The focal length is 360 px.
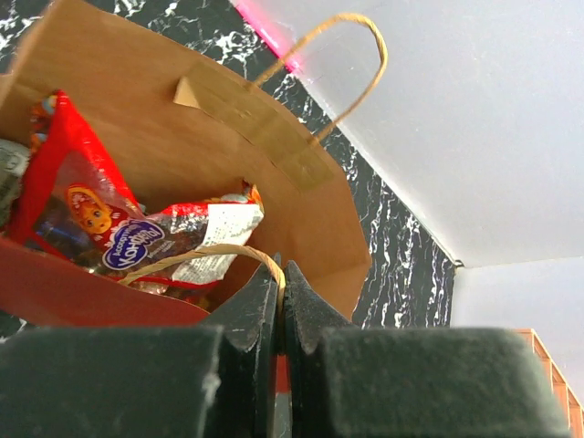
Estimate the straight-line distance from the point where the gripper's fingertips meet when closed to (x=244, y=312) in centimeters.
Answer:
6.1

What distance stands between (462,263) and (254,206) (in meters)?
0.945

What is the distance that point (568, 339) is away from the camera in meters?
0.799

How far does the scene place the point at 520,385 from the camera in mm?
30

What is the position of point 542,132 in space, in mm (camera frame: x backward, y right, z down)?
(-683, 498, -172)

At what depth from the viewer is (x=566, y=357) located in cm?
78.2

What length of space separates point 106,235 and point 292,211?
159mm

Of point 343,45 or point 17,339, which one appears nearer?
point 17,339

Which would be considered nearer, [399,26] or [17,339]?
[17,339]

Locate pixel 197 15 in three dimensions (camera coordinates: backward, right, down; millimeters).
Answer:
(-574, -142, -335)

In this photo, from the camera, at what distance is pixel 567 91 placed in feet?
2.017

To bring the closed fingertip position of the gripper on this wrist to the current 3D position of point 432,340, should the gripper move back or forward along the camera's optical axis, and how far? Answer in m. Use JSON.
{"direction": "back", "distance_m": 0.117}

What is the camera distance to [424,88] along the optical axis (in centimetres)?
68.3

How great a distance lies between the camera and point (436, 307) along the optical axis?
0.914 metres

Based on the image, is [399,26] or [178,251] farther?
[399,26]

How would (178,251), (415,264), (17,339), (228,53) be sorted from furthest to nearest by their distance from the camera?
1. (415,264)
2. (228,53)
3. (178,251)
4. (17,339)

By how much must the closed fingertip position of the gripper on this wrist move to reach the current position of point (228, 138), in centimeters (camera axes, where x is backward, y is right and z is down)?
(-14.3, -4.4, -8.7)

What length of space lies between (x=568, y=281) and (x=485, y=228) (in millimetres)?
225

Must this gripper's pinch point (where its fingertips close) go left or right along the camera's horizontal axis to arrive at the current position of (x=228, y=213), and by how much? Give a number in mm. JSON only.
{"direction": "left", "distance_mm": 45}

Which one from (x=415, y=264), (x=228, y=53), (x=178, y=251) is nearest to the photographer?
(x=178, y=251)

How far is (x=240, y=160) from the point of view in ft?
1.013

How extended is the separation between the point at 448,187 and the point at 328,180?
25.78 inches

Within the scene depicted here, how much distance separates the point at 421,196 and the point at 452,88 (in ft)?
0.987

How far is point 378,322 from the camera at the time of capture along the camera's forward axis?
2.392 feet

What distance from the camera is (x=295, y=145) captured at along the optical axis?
292 millimetres

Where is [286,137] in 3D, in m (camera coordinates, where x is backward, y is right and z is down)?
(-0.288, 0.001, -0.068)

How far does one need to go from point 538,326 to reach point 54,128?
103.6 centimetres
